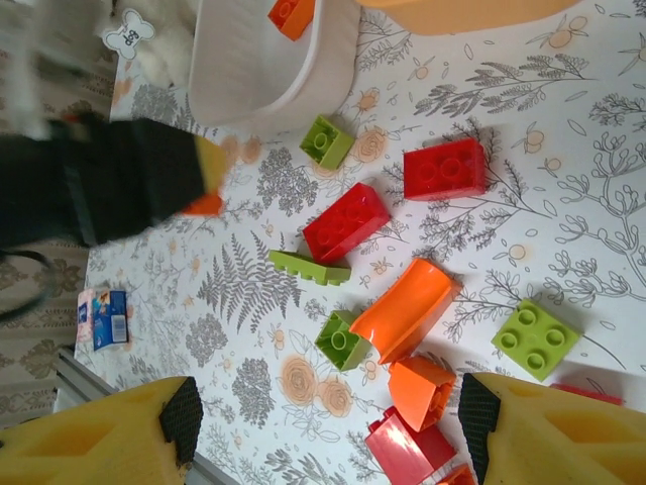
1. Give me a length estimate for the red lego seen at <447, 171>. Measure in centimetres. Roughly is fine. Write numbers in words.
Five centimetres
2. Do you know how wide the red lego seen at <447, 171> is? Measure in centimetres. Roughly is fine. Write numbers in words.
Three centimetres
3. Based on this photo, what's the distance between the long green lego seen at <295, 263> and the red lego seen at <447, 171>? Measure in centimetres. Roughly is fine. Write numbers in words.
Thirteen centimetres
